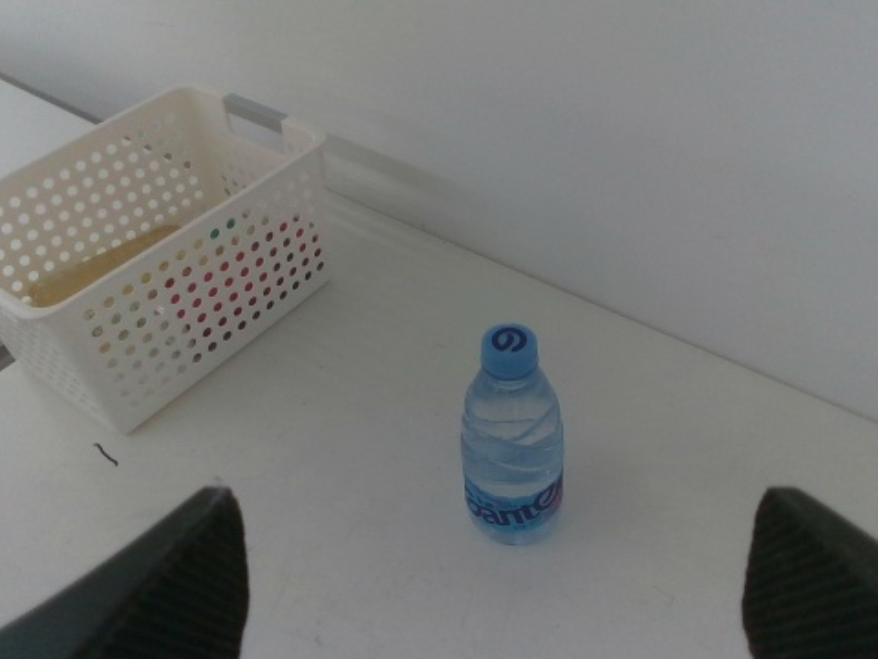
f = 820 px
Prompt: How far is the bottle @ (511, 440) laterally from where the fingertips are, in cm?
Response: Right: 2.8 cm

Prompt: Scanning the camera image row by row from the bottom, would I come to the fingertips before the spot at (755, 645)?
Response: No

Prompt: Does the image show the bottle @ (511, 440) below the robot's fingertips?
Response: No

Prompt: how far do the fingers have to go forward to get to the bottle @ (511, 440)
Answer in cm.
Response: 31.8 cm

